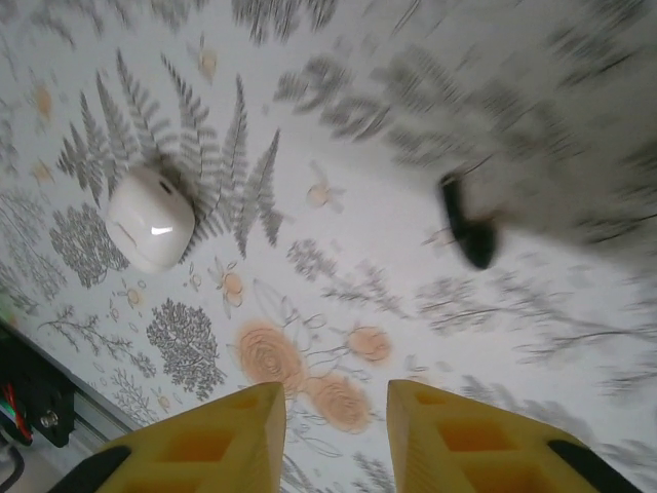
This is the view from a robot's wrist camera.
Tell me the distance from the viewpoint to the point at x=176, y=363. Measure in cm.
23.7 cm
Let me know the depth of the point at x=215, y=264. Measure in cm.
19.9 cm
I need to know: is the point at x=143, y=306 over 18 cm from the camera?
yes
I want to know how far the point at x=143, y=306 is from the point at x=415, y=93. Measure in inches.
7.6 in
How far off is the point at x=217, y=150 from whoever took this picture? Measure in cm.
17.8 cm
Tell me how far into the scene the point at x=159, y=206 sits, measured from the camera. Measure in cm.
18.1 cm
